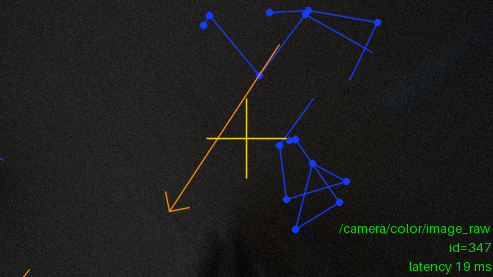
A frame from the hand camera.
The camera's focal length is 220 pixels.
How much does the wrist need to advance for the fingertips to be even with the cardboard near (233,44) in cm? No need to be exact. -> 4 centimetres
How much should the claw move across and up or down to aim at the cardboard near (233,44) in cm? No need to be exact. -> 0 centimetres to the right, 7 centimetres up
